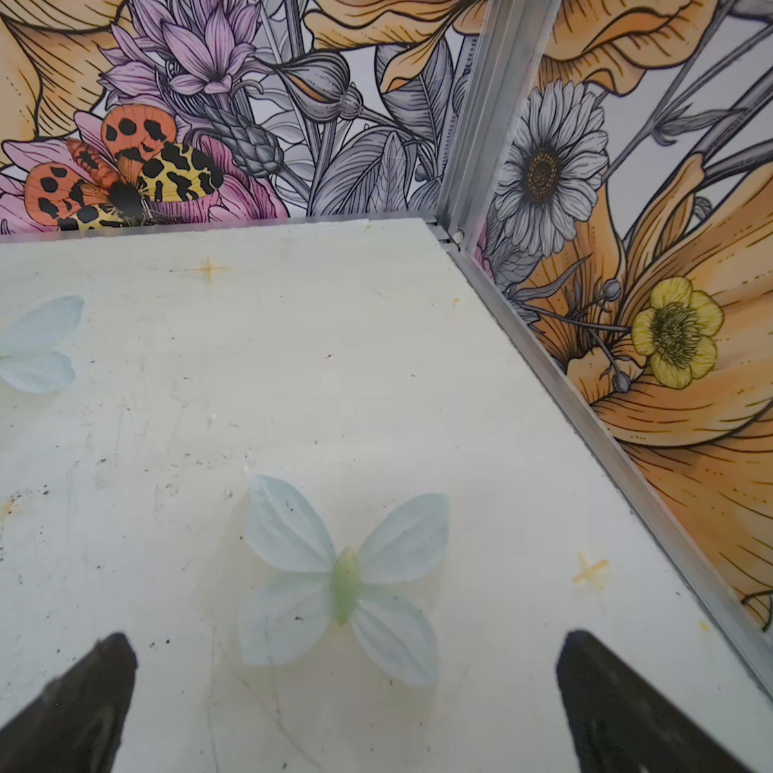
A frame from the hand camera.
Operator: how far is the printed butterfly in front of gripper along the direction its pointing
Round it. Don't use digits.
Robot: three inches
